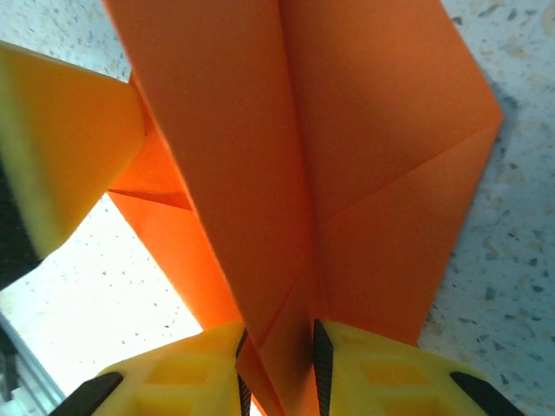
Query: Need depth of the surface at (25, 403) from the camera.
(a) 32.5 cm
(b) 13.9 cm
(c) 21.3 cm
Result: a
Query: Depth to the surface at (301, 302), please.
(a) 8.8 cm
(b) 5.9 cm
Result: a
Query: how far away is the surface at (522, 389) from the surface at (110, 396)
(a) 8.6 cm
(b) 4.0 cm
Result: a
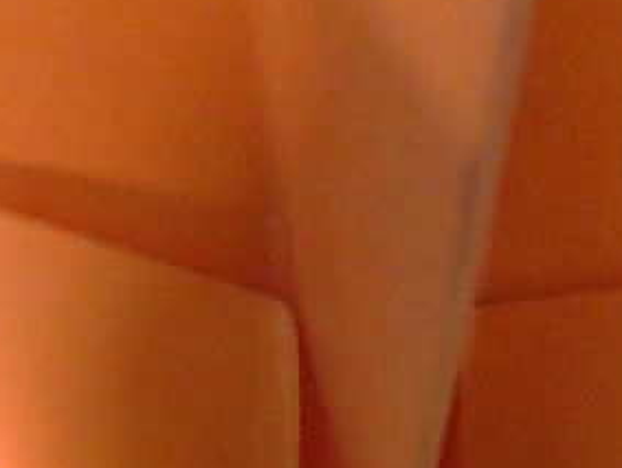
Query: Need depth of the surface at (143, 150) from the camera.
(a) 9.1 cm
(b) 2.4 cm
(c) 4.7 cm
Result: a
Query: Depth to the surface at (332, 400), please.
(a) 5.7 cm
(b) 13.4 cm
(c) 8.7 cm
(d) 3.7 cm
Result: c
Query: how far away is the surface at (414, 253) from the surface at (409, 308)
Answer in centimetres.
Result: 0.5 cm
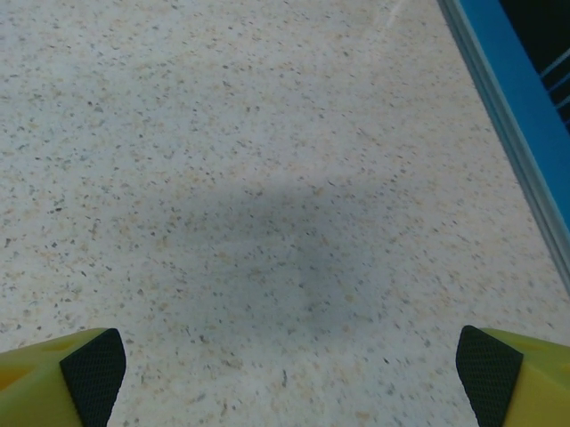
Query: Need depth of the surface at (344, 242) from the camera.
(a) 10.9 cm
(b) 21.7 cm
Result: b
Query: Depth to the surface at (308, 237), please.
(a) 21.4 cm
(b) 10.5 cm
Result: a
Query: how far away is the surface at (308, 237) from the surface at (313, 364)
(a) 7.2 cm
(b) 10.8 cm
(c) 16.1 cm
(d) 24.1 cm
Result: a
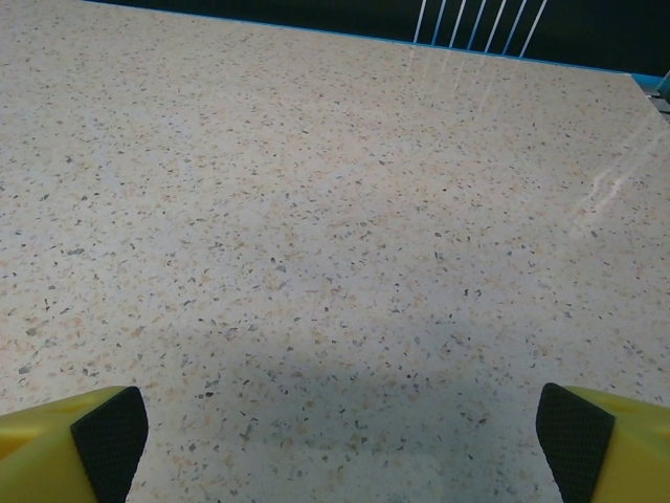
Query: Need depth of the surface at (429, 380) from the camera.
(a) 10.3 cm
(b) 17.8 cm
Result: b
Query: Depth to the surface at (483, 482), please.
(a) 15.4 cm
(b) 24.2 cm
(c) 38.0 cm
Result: a
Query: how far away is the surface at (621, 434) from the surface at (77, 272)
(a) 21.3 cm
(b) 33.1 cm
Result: a
